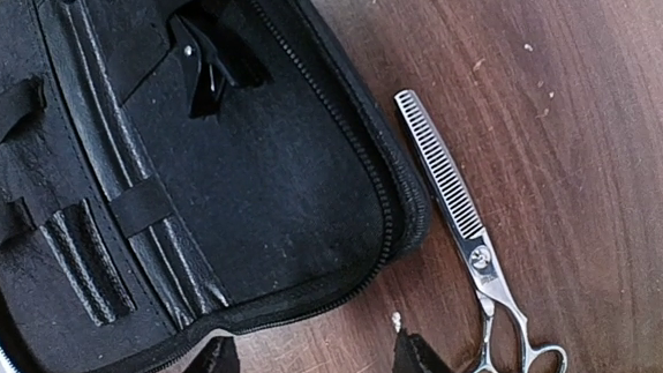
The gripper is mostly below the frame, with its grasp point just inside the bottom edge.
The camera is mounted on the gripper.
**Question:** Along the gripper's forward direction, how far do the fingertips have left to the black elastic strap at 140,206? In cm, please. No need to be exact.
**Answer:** Approximately 6 centimeters.

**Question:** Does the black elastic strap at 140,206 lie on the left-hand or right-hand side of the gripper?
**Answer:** Left.

